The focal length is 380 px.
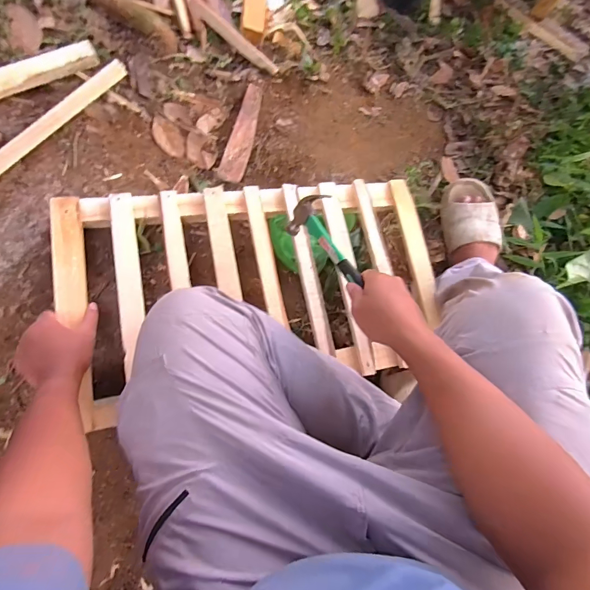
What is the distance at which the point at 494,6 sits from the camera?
1.34 m

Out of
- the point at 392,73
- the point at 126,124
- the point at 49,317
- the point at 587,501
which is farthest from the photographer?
the point at 392,73

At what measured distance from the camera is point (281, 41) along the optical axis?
1.04m

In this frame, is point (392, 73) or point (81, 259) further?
point (392, 73)

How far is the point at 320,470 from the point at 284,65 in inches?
40.47

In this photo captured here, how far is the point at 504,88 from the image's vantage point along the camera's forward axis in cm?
120.2

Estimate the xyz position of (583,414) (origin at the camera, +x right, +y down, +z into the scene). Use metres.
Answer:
(0.302, 0.125, 0.394)

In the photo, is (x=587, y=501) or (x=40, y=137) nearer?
(x=587, y=501)

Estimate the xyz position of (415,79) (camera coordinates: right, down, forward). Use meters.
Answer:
(0.384, -0.688, 1.223)

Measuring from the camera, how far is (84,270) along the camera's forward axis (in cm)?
64.1

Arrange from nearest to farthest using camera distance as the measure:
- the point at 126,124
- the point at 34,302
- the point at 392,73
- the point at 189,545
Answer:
the point at 189,545 → the point at 34,302 → the point at 126,124 → the point at 392,73

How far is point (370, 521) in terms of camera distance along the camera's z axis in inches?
14.86

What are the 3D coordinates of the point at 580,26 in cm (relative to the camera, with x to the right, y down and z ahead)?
(101.7, -95.6, 137.0)

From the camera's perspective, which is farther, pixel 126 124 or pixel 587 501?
pixel 126 124

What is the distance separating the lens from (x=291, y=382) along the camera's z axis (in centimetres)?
53.0

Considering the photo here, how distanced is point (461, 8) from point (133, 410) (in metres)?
1.63

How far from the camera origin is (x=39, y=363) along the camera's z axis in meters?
0.55

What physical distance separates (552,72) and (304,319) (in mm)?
1265

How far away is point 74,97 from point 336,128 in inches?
24.24

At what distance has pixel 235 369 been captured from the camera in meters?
0.47

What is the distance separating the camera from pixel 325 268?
0.79 meters

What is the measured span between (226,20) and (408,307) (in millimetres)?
986

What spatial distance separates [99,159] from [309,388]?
23.64 inches
